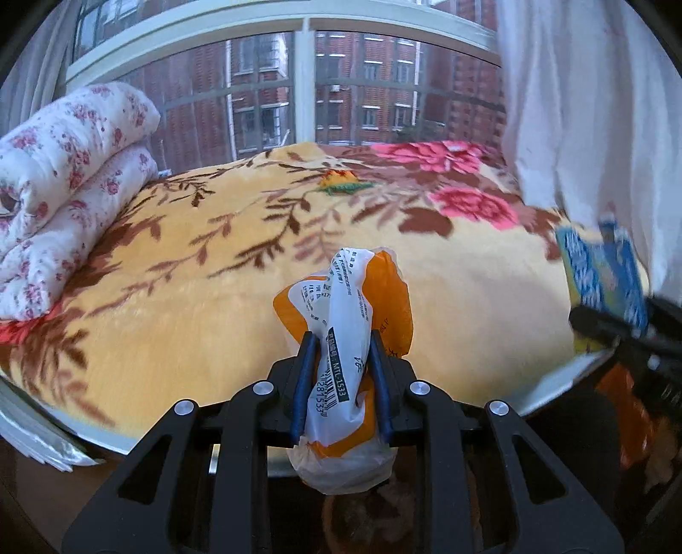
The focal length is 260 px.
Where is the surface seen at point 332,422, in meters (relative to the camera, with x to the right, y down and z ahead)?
(-0.003, 0.044, 0.071)

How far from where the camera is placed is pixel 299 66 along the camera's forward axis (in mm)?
523

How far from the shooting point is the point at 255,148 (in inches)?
29.38

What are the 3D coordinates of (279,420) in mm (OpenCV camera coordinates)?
(-19, 42, 67)

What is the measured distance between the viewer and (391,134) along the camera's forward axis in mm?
783

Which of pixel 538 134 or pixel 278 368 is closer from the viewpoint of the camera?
pixel 278 368

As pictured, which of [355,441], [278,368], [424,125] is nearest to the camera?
[355,441]

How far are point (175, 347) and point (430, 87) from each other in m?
0.974

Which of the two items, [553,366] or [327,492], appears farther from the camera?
[553,366]

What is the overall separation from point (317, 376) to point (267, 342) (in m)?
0.119

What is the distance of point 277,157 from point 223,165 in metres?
0.155

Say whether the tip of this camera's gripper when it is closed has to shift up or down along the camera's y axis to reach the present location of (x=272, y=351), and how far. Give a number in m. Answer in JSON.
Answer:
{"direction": "down", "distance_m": 0.022}

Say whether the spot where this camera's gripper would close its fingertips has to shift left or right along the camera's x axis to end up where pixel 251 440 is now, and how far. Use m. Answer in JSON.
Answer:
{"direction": "left", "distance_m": 0.023}

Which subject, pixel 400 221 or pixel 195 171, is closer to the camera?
pixel 400 221

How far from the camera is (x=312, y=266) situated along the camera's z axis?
0.963 ft

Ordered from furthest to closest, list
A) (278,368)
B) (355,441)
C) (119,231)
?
1. (119,231)
2. (278,368)
3. (355,441)

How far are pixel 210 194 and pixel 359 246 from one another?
0.327m

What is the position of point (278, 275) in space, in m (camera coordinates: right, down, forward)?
(-0.067, -0.001, 0.269)

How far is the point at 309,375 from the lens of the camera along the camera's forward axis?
3.40 inches

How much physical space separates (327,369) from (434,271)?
226mm

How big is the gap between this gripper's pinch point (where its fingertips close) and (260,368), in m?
0.082

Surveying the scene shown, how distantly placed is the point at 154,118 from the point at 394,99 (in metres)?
0.739

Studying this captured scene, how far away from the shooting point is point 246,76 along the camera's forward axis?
588 mm

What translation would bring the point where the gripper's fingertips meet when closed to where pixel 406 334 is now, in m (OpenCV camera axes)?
(0.031, -0.007, -0.007)

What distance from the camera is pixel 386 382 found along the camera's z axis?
0.081 m

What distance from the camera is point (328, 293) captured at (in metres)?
0.109

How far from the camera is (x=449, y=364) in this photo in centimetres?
18.0
